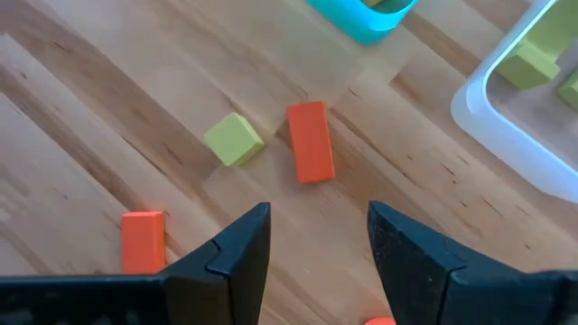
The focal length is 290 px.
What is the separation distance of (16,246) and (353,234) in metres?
0.301

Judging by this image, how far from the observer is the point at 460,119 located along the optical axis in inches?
8.61

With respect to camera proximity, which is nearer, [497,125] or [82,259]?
[497,125]

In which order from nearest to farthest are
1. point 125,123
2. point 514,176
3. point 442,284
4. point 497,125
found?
point 442,284 → point 497,125 → point 514,176 → point 125,123

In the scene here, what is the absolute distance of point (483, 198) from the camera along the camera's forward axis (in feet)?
0.751

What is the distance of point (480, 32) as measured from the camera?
0.230 metres

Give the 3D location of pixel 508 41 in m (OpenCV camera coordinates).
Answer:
(0.139, -0.080, 0.188)

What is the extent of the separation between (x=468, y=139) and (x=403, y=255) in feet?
0.632

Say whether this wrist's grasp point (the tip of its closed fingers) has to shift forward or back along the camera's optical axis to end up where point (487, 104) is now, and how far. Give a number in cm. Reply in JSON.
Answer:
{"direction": "forward", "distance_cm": 5.9}

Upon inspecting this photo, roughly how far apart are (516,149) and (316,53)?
159 millimetres

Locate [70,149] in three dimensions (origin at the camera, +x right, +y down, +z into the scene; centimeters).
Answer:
(-20.1, -1.3, 25.9)

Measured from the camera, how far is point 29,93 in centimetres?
26.3

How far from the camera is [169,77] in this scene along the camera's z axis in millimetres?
252

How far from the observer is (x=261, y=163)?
0.245 m

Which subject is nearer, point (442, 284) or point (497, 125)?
point (442, 284)

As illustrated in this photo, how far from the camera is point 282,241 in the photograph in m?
0.243

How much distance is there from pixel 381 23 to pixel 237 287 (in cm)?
17.6

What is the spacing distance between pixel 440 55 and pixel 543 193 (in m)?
0.134

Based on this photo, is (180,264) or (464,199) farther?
(464,199)

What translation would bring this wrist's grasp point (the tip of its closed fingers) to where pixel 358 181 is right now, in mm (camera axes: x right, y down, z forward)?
(40, -5, 128)

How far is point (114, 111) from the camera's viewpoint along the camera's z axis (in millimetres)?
256

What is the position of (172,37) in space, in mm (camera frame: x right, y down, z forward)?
(-107, -110, 252)

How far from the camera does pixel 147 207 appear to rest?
25.3 cm

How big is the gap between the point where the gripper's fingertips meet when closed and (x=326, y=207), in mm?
132

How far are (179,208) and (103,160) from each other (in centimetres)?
8.2

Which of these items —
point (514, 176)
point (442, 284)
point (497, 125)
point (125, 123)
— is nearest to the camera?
point (442, 284)

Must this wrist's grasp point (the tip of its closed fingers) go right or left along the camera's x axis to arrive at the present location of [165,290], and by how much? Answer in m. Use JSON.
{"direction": "left", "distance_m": 0.026}
